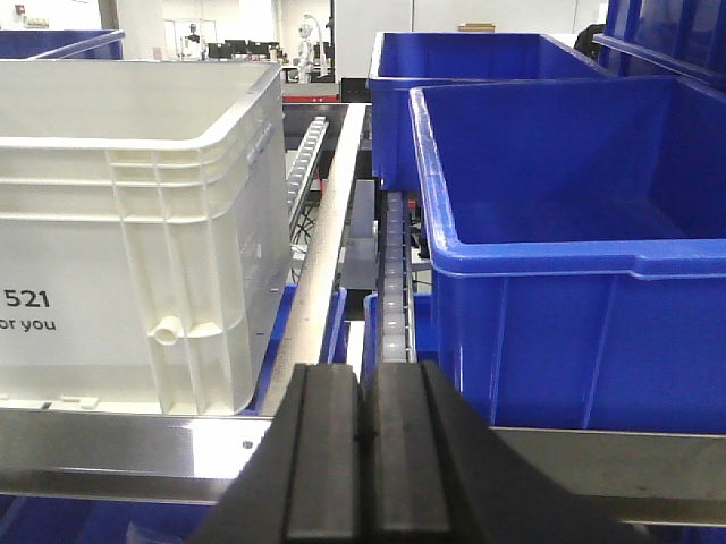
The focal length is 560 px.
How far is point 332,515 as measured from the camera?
0.240ft

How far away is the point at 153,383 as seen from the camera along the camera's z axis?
16.80 inches

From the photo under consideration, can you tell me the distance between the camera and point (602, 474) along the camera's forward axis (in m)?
0.412

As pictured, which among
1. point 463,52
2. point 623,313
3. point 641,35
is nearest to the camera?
point 623,313

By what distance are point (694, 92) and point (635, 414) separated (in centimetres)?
43.8

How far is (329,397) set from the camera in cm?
10.1

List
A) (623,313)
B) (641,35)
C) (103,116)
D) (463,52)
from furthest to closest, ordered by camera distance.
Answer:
(463,52) → (641,35) → (103,116) → (623,313)

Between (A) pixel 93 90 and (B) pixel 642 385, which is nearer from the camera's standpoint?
(B) pixel 642 385

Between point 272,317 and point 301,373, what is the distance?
0.424 m

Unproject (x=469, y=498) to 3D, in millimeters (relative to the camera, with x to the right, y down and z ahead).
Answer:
(13, 31, 71)

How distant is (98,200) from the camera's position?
0.355 metres

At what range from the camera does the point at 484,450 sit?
0.084 m

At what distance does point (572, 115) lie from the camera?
73.3 cm

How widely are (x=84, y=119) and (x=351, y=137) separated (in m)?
0.463

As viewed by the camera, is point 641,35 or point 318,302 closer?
point 318,302

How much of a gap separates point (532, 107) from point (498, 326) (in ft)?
1.467

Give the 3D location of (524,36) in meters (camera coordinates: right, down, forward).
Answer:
(0.307, -0.418, 1.085)

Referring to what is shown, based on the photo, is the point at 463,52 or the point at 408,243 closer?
the point at 408,243

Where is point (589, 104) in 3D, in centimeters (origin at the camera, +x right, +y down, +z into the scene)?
(28.8, -19.2, 72.6)

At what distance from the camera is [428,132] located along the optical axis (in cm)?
55.0

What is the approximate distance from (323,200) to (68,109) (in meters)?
0.307

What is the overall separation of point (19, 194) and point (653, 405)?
0.444 meters

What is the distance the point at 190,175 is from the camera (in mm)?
341
